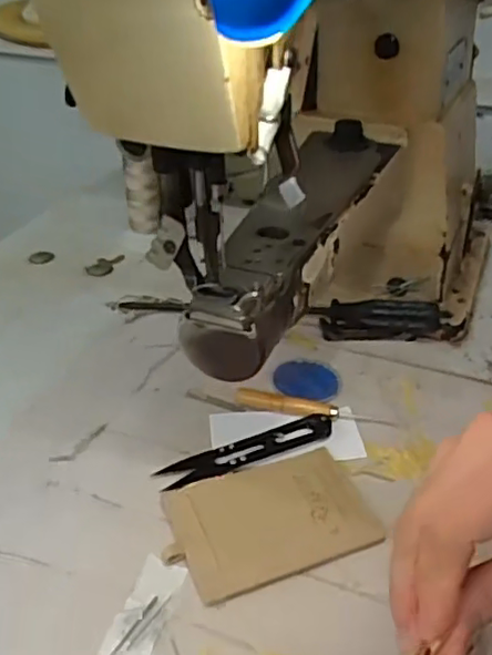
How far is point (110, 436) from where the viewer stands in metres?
0.437

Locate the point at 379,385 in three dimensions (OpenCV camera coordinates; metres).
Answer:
(0.099, 0.043, 0.485)

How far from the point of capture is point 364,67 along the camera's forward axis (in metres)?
0.471

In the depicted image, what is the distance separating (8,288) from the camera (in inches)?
23.70

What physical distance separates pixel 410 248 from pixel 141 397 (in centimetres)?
24.3

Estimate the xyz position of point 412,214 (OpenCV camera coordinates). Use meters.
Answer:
(0.130, -0.087, 0.515)

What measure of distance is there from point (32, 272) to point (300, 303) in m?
0.352

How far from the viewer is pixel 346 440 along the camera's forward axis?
1.441 feet

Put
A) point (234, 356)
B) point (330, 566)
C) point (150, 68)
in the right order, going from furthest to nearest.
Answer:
point (330, 566)
point (234, 356)
point (150, 68)

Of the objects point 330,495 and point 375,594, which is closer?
point 375,594

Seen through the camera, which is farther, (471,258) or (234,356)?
(471,258)

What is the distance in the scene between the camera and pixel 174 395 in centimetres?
47.1

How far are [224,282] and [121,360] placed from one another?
21.6 cm

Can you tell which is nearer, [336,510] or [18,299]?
[336,510]

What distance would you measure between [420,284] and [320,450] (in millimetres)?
194

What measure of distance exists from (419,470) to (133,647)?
20.1 centimetres

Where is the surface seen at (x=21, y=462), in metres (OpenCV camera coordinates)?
(-0.137, 0.084, 0.413)

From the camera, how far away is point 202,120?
22.7cm

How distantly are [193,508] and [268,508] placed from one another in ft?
0.141

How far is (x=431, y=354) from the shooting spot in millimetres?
515

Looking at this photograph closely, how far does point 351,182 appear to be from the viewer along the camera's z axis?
0.421 m

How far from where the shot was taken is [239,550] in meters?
0.355

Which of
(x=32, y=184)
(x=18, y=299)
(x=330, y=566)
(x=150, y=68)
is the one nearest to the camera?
(x=150, y=68)
